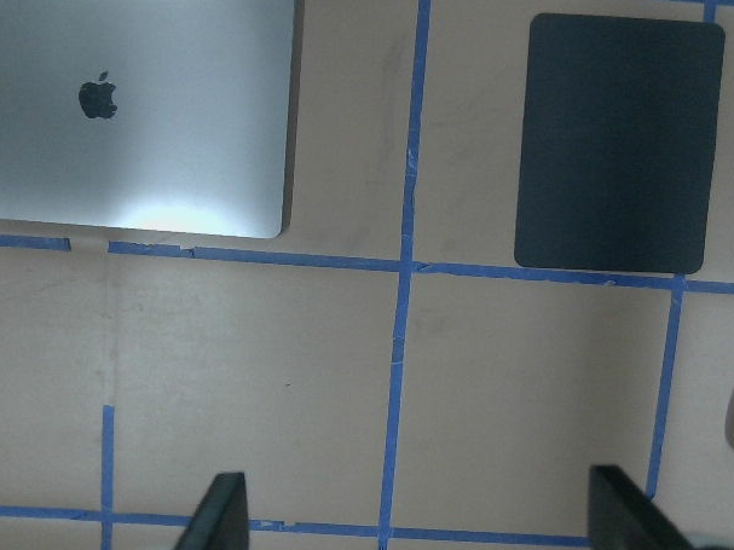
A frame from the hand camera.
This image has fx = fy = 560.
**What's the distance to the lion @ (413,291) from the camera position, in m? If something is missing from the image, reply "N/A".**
N/A

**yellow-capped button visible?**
No.

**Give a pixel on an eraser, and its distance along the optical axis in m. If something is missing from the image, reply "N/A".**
N/A

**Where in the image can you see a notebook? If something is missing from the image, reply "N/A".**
(163,110)

